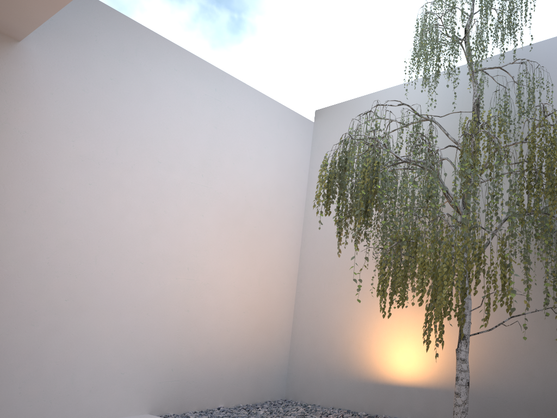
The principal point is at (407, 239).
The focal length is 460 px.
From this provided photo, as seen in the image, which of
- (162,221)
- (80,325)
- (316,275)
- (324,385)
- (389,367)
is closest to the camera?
(80,325)

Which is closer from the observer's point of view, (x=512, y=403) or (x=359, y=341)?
(x=512, y=403)

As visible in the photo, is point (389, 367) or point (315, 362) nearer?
point (389, 367)

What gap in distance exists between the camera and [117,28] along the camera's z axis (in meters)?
3.71

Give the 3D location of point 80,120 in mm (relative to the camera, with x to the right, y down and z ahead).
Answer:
(-2480, -904, 3450)

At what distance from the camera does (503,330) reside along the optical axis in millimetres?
3788

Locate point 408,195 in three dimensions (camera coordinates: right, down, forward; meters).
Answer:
(0.00, -0.28, 2.87)

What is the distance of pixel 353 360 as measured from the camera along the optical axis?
455 centimetres

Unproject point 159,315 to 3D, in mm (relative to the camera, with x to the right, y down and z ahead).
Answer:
(-2081, 642, 3867)

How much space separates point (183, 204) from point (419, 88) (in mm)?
2562

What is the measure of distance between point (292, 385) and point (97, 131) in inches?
119

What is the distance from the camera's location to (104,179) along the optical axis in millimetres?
3565

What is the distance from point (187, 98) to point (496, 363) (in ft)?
12.0

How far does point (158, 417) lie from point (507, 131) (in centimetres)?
375

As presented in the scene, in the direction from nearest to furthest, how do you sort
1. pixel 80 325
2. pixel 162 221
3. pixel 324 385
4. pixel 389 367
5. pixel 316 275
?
pixel 80 325 → pixel 162 221 → pixel 389 367 → pixel 324 385 → pixel 316 275

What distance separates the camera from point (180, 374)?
3.99 metres

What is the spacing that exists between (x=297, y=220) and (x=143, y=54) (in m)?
2.17

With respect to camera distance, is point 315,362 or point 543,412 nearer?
point 543,412

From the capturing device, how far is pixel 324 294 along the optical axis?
4.93 meters

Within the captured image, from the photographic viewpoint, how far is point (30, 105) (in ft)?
10.5

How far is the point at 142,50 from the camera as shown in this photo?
12.7 feet

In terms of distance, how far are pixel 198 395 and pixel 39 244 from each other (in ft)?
5.91

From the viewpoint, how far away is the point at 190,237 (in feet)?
13.6
